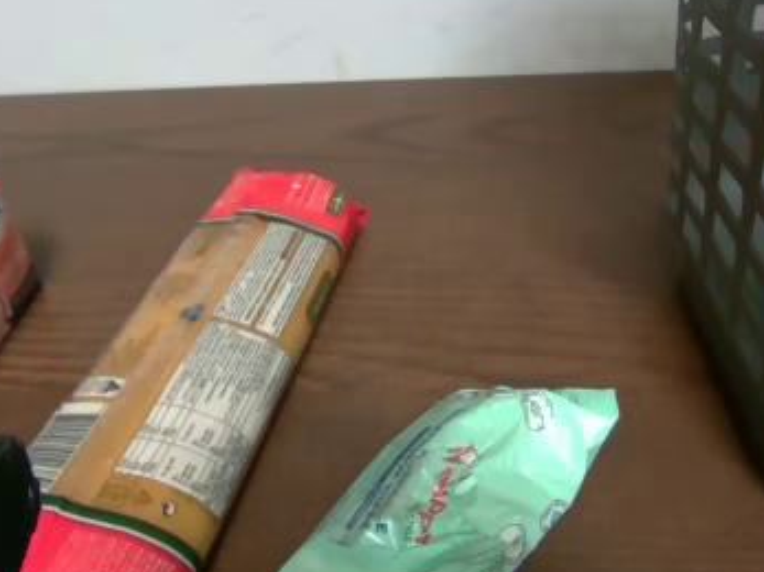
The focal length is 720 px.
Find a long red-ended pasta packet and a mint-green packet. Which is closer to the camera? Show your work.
Long red-ended pasta packet: pixel (144, 445), depth ≈ 26.7 cm
Mint-green packet: pixel (448, 511), depth ≈ 22.1 cm
Depths: 22.1 < 26.7
Closer to the camera: mint-green packet
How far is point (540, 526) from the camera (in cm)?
23.6
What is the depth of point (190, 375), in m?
0.30
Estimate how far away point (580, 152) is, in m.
0.49
